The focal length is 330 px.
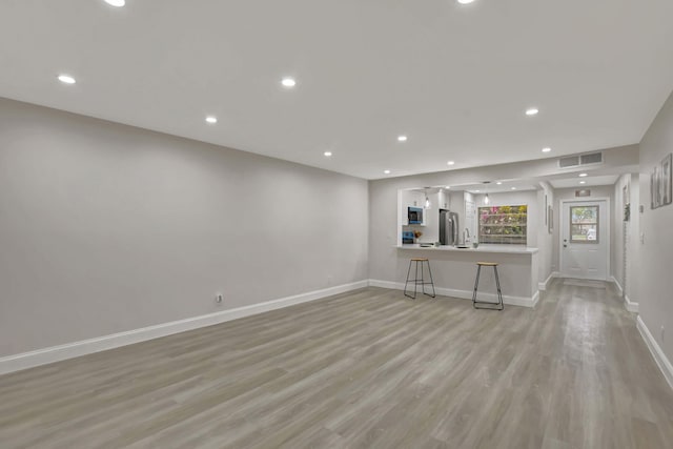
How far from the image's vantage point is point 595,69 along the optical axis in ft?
8.11

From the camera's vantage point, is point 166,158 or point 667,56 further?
point 166,158

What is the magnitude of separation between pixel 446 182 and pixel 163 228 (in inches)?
200

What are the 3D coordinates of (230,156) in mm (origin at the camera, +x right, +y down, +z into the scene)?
(-1599, -1034, 4969)

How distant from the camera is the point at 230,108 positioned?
3404 millimetres

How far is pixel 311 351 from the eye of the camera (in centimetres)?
362

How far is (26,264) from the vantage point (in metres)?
3.22

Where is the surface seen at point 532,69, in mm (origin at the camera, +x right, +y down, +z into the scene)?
(1482, -1168, 2482)

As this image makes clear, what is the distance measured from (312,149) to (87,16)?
330 centimetres

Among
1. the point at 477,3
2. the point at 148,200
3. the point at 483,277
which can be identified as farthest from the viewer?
the point at 483,277

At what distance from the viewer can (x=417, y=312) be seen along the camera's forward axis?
5.29m

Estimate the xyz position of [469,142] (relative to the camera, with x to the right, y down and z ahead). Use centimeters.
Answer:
(182, -112, 449)

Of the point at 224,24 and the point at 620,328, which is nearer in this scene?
the point at 224,24

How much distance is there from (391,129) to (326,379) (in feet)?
9.38

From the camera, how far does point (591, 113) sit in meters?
3.34

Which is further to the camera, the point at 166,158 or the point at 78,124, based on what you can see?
the point at 166,158

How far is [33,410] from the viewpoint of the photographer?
2.48m

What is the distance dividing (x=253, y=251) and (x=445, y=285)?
12.7ft

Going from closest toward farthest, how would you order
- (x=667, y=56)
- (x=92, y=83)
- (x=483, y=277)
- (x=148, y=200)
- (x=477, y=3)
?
(x=477, y=3) < (x=667, y=56) < (x=92, y=83) < (x=148, y=200) < (x=483, y=277)

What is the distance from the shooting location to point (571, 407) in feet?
8.20

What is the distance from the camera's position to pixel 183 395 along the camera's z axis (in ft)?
8.79

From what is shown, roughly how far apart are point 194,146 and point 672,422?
5464 millimetres

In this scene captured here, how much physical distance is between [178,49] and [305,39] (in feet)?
2.99
